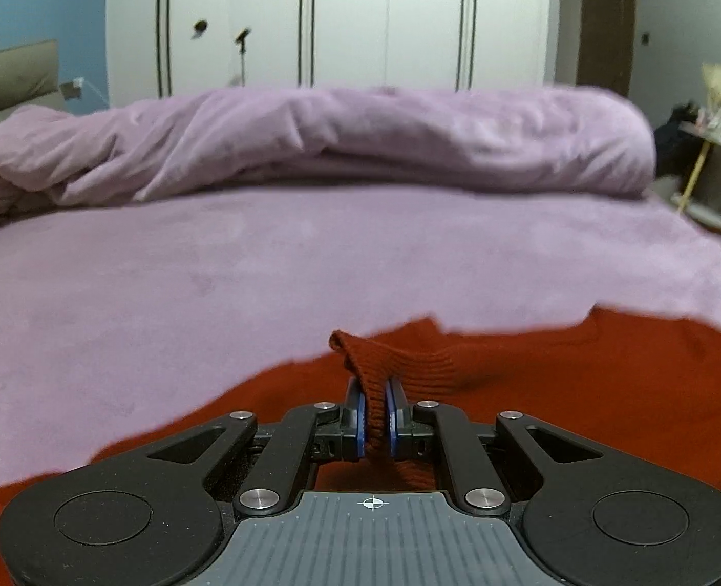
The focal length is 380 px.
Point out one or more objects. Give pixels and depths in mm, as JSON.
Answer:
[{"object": "red knitted garment", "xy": [574, 366], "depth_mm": 252}, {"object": "rolled purple duvet", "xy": [319, 134], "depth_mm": 591}, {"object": "purple bed cover", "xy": [216, 273], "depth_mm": 394}]

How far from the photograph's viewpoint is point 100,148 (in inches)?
23.15

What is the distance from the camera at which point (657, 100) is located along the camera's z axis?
5.980 feet

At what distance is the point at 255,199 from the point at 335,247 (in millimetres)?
223

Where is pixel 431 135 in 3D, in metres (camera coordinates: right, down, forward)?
(0.113, -0.254, 0.577)

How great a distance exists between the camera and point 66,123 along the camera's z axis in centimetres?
59.9

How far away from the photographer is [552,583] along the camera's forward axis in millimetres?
38

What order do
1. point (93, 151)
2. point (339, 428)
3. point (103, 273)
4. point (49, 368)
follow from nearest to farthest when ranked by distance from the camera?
point (339, 428)
point (49, 368)
point (103, 273)
point (93, 151)

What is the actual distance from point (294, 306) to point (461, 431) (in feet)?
0.892

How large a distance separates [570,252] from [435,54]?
1.639 metres

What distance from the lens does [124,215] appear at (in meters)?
0.558

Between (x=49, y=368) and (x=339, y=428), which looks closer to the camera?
(x=339, y=428)

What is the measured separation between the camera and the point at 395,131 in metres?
0.580

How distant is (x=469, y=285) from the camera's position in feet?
1.223

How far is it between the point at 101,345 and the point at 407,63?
73.33 inches

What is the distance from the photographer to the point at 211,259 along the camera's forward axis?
1.378ft

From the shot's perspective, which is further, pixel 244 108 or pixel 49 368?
pixel 244 108

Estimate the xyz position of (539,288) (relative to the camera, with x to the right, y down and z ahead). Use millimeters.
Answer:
(186, -5, 369)
